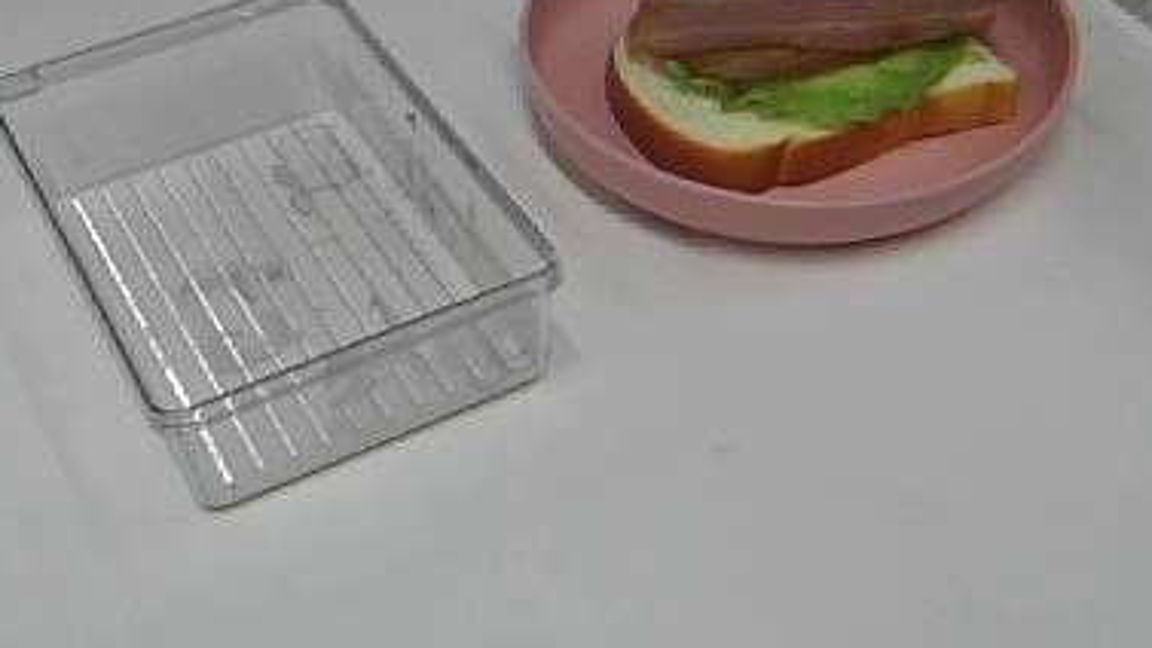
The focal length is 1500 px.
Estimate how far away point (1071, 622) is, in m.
0.431
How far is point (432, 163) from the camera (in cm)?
52.8
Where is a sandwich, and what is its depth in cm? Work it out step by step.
Location: (762, 74)
Opposite edges: (613, 104), (994, 17)
Size in the image = sqrt((994 - 613)^2 + (104 - 17)^2) = 391 px
Actual size ≈ 14.6 cm
Depth = focal length * actual size / size in the image = 1500 * 14.6 / 391 = 56.0 cm
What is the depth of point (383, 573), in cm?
44.8
